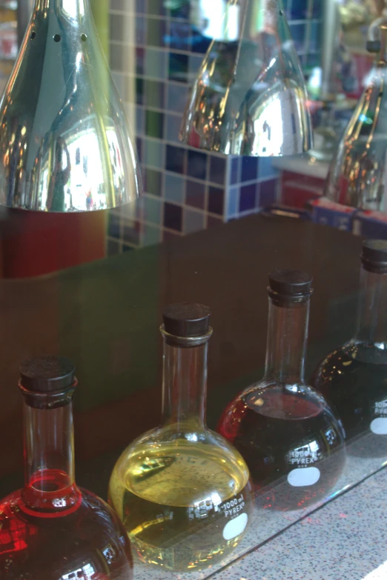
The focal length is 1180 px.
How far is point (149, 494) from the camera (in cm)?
104.8
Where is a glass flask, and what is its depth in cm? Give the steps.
Position in the image: (182, 464)
Opposite edges: (180, 570), (184, 304)
Size in pixels = sqrt((184 - 180)^2 + (570 - 304)^2) = 266 px
Physical size ≈ 24.1 cm
Distance from the camera = focal length * physical size / size in pixels = 1180 * 24.1 / 266 = 106.9 cm
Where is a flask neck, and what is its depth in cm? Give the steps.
Position in the image: (50, 461)
Opposite edges: (48, 410), (51, 516)
Size in pixels = sqrt((51 - 48)^2 + (516 - 410)^2) = 106 px
Physical size ≈ 8.8 cm
Distance from the camera = focal length * physical size / size in pixels = 1180 * 8.8 / 106 = 98.0 cm
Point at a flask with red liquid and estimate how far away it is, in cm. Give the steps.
Position in the image: (287, 410)
Opposite edges: (282, 270), (289, 508)
Size in pixels = sqrt((289 - 282)^2 + (508 - 270)^2) = 238 px
Physical size ≈ 23.7 cm
Distance from the camera = focal length * physical size / size in pixels = 1180 * 23.7 / 238 = 117.5 cm
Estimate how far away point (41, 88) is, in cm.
98.0
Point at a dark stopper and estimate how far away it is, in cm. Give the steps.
Position in the image: (47, 381)
Opposite edges: (20, 384), (75, 378)
Size in pixels = sqrt((75 - 20)^2 + (384 - 378)^2) = 55 px
Physical size ≈ 4.4 cm
Distance from the camera = focal length * physical size / size in pixels = 1180 * 4.4 / 55 = 94.4 cm
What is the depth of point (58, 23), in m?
0.974
